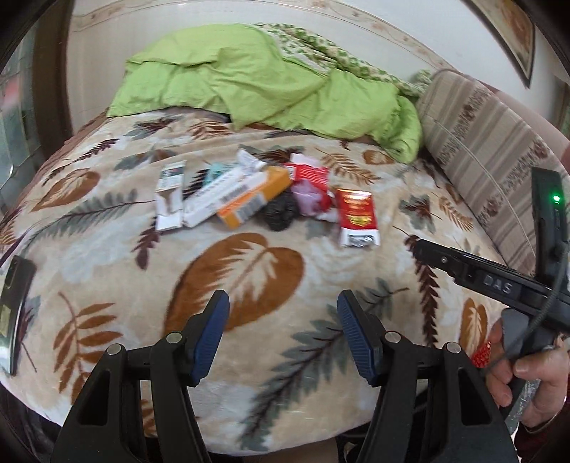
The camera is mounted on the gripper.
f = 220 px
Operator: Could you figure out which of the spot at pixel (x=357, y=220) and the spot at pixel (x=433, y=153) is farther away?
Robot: The spot at pixel (x=433, y=153).
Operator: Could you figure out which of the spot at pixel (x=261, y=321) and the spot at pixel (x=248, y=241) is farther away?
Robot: The spot at pixel (x=248, y=241).
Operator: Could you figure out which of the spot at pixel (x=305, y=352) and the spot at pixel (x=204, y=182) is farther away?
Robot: The spot at pixel (x=204, y=182).
